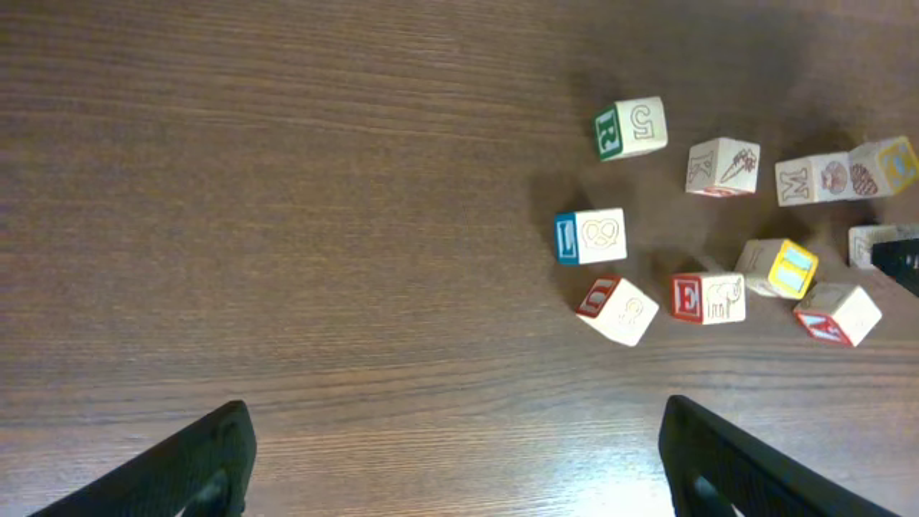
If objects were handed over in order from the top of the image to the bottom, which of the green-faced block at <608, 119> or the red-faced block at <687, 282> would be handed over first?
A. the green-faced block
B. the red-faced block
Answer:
A
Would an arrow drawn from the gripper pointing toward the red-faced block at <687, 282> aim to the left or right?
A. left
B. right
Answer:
B
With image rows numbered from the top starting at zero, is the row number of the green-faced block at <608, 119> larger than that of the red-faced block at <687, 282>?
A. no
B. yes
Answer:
A
